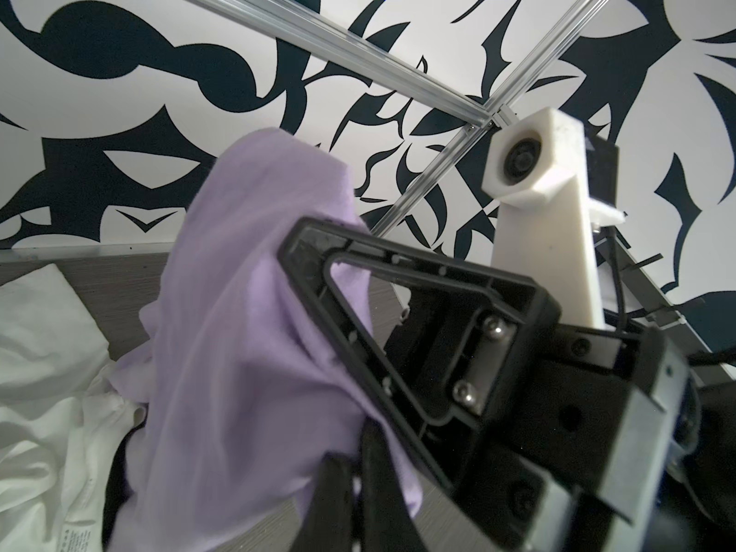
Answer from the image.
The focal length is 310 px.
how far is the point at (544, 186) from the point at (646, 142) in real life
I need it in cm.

59.7cm

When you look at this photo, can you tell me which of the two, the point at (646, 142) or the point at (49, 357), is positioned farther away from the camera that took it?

the point at (646, 142)

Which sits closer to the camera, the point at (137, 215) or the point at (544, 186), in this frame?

the point at (544, 186)

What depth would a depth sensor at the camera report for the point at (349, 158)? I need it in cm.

62.5cm

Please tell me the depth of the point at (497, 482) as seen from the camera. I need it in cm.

8.7cm

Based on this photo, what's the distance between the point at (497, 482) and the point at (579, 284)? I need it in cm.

7.4cm

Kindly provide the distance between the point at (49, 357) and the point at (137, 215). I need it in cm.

21.9cm

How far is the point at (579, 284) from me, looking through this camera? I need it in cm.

12.0cm

